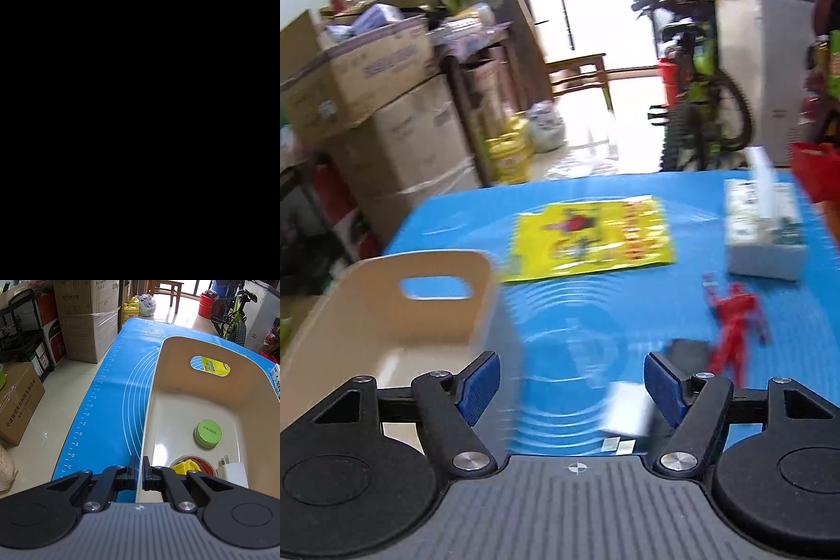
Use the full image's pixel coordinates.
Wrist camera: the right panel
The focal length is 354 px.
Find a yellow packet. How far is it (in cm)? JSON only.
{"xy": [593, 240], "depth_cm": 45.2}
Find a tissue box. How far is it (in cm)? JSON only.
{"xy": [765, 241], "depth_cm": 33.0}
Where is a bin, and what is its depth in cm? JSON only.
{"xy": [428, 315], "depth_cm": 35.8}
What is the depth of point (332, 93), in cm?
62.3
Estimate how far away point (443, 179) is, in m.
1.094
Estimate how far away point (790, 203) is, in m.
0.365
